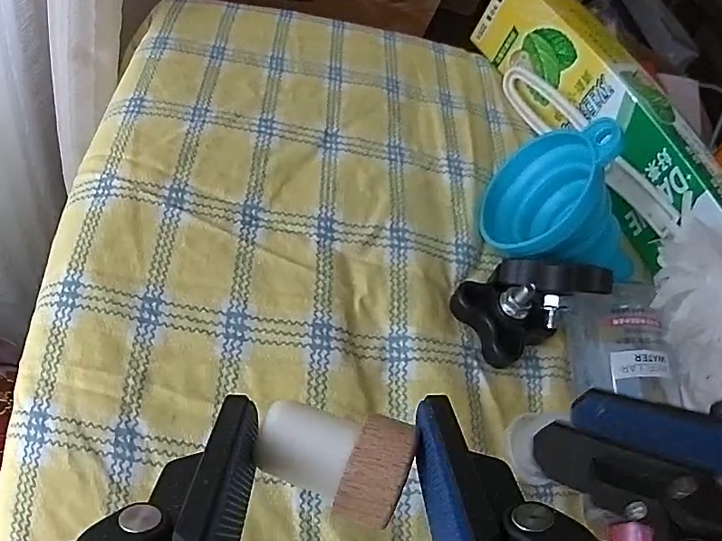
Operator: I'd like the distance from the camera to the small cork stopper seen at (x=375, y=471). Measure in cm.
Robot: 10.6
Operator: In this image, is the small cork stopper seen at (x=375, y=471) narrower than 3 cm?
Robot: yes
